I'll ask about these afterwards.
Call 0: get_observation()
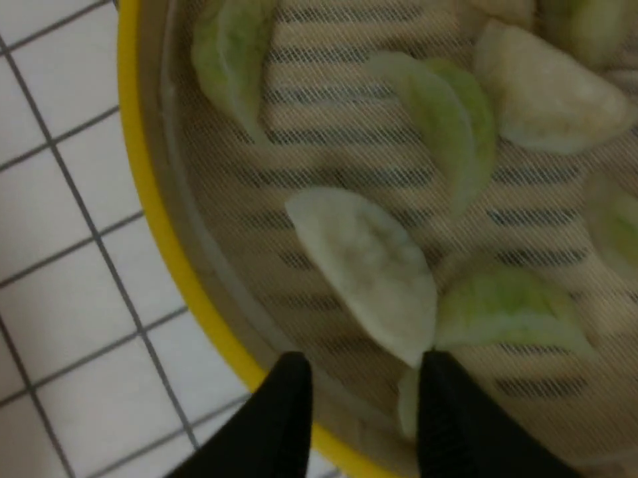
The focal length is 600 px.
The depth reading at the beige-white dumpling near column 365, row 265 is 7 inches.
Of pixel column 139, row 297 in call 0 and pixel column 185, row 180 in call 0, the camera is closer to pixel column 185, row 180 in call 0.
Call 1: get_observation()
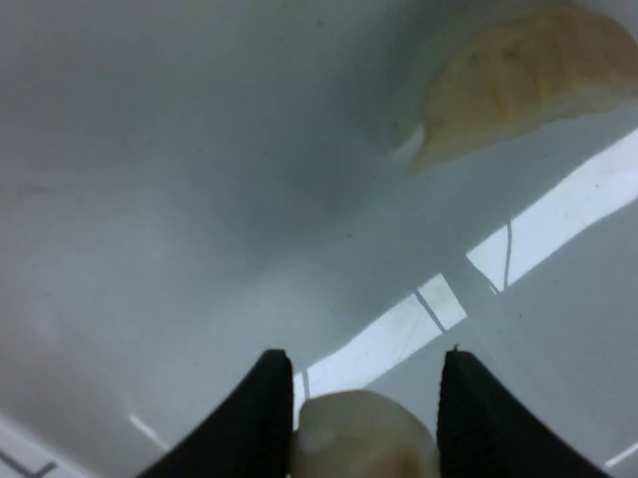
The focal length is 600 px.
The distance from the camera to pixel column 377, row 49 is 5 inches.
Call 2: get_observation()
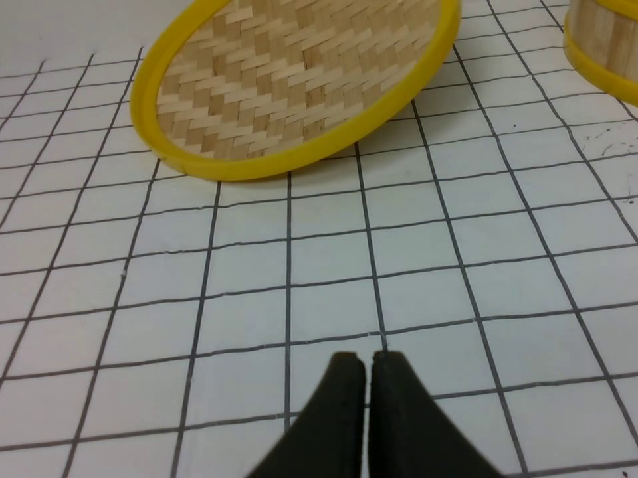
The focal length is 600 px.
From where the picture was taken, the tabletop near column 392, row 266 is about 13 inches away.
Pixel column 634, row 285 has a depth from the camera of 12 inches.
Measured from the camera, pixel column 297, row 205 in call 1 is 5 inches away.
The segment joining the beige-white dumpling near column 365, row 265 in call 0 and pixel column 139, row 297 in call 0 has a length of 4 inches.
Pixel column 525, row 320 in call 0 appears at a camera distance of 7 inches.
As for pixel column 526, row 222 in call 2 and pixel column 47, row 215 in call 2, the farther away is pixel column 47, row 215 in call 2.
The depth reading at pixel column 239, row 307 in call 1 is 5 inches.
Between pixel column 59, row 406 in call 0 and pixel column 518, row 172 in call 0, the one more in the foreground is pixel column 518, row 172 in call 0.
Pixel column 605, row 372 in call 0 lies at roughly 7 inches from the camera.
